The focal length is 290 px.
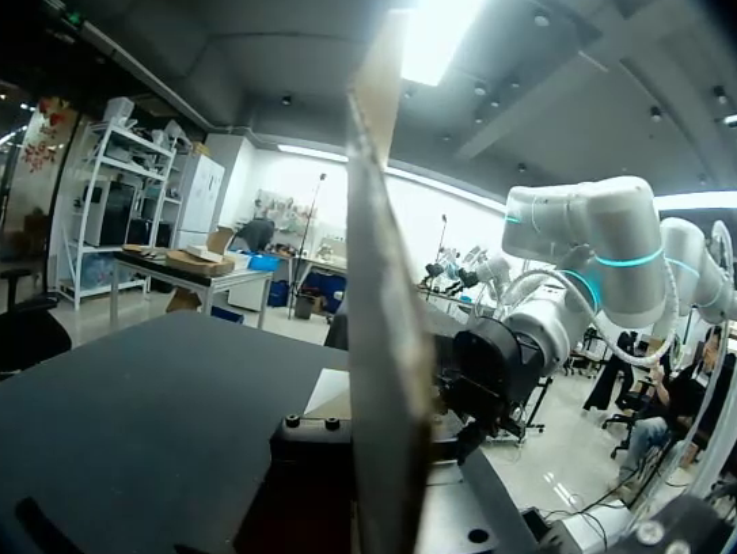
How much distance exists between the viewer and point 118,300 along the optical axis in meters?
2.180

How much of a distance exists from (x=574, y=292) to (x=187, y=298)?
7.011 ft

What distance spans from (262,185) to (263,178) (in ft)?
0.429

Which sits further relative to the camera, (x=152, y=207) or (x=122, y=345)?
(x=152, y=207)

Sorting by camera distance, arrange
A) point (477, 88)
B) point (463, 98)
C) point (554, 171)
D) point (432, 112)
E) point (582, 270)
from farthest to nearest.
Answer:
point (554, 171), point (432, 112), point (463, 98), point (477, 88), point (582, 270)

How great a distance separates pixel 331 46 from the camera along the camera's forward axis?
2.426 m

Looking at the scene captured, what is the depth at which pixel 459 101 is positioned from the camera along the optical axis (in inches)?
118.01

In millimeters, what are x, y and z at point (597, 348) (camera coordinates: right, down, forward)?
(4153, 1215, 3802)

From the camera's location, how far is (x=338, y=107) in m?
3.961

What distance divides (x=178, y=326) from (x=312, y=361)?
32.9 centimetres

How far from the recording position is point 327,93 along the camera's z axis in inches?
139.51

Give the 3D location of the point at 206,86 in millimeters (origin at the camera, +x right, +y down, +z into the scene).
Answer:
(-2150, -2627, 2761)

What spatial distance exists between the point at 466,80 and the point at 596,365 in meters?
4.969

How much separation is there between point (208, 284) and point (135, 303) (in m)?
2.087

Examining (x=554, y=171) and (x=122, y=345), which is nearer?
(x=122, y=345)

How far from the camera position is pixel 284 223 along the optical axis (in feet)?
15.241

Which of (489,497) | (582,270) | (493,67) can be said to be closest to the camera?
(489,497)

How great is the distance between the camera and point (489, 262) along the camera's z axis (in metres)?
1.379

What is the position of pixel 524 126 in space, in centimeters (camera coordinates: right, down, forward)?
(208.0, -202.7, 301.8)

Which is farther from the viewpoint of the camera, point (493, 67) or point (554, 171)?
point (554, 171)

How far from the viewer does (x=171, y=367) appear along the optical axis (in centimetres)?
38.1

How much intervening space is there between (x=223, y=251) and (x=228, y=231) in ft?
0.405

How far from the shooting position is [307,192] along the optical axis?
4.730m
